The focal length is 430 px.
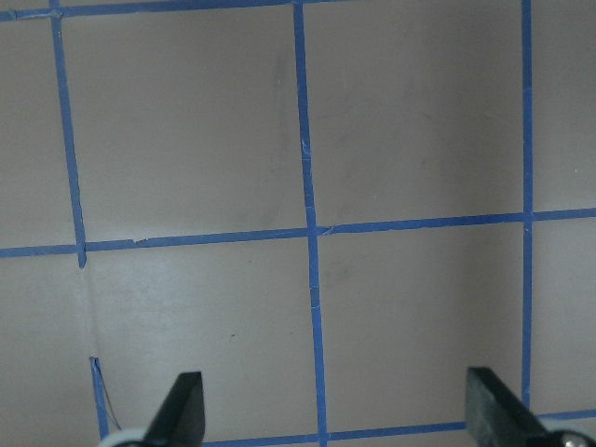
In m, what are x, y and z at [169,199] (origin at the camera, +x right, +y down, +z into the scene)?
(-0.139, -0.025, 0.459)

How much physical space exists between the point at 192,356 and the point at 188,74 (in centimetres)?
30.4

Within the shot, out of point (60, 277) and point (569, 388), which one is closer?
point (60, 277)

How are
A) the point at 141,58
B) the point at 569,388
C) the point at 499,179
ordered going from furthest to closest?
the point at 569,388 > the point at 499,179 > the point at 141,58

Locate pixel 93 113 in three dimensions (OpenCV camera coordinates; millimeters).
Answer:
(-212, -113, 444)

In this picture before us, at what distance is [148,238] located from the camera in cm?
46.4

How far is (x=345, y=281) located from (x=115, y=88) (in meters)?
0.31

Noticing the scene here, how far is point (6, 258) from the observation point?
461 mm

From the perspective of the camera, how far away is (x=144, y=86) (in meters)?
0.44

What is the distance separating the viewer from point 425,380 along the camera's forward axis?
497 mm

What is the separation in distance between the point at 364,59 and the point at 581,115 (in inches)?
9.54

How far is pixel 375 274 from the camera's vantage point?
0.48 meters

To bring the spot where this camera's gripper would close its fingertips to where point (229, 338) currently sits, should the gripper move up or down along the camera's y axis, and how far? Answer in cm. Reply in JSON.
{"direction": "down", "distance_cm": 7.0}

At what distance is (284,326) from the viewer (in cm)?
48.2

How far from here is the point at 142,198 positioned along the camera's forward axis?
0.46m

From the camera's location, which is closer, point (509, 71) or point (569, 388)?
point (509, 71)

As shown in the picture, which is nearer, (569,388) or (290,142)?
(290,142)

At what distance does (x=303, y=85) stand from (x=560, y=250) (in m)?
0.34

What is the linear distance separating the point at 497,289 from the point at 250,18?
39.4cm

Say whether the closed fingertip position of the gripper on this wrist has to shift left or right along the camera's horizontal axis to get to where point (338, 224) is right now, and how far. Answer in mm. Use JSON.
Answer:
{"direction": "right", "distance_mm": 30}

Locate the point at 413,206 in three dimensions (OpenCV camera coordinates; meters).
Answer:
(0.122, -0.019, 0.469)

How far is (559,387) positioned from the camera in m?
0.50

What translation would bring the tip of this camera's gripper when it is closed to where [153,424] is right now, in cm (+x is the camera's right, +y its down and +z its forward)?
(-5.0, -0.5, -4.7)

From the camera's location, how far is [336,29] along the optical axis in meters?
0.44

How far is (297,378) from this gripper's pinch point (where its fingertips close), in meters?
0.35

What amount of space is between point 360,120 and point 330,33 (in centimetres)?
9.3

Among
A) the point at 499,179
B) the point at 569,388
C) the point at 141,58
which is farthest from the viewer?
the point at 569,388
